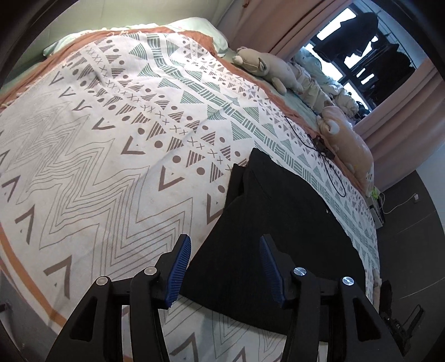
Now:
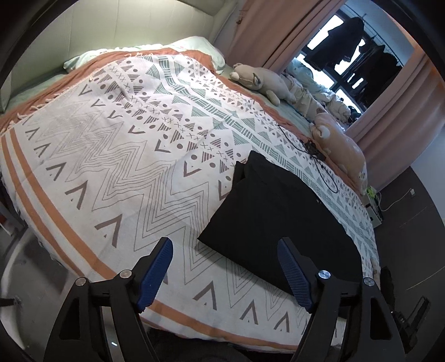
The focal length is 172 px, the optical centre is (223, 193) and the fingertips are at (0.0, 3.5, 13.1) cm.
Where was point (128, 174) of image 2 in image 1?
[83, 192]
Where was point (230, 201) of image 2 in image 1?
[222, 224]
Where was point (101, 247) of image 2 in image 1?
[54, 298]
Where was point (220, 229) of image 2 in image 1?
[205, 271]
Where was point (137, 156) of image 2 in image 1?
[99, 163]
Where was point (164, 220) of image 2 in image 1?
[127, 261]
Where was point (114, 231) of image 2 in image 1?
[64, 279]
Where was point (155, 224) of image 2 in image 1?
[115, 267]
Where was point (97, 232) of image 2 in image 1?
[47, 278]
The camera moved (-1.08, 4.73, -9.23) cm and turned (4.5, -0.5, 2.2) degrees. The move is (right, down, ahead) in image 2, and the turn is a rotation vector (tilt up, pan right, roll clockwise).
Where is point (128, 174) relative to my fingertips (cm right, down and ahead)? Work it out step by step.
Same point in image 1: (83, 192)
Lens distortion: too large to triangulate
Estimated depth ≈ 24.6 cm
Right of the camera ≈ -15.4 cm
Down from the camera ≈ -3.0 cm
From the fingertips = (right, down, depth) − fingertips = (-15.4, -3.0, 24.6) − (0.0, 3.5, 13.1) = (-15.4, -6.5, 11.5) cm
Would the fingertips close on that exact spot? no
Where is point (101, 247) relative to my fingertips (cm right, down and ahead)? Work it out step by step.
Same point in image 1: (54, 298)
Lens distortion: too large to triangulate
Estimated depth ≈ 16.3 cm
Right of the camera ≈ -14.9 cm
Down from the camera ≈ 6.7 cm
From the fingertips = (right, down, depth) − fingertips = (-14.9, 6.7, 16.3) − (0.0, 3.5, 13.1) = (-14.9, 3.2, 3.2) cm
Would the fingertips close on that exact spot? no
